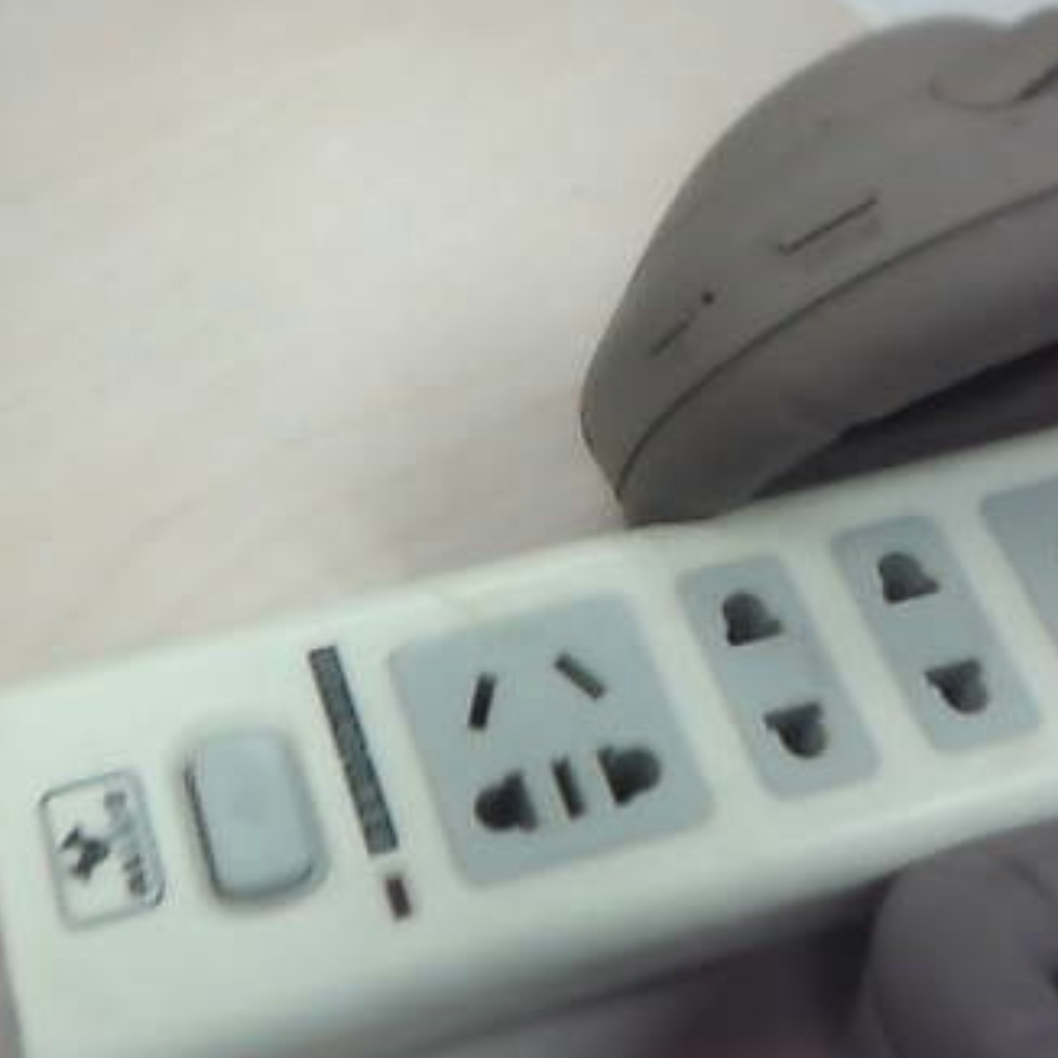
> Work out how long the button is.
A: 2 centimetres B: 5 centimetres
A
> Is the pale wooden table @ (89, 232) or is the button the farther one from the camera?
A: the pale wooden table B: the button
A
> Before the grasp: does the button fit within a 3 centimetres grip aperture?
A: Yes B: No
A
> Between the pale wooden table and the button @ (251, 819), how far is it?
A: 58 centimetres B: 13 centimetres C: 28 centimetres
B
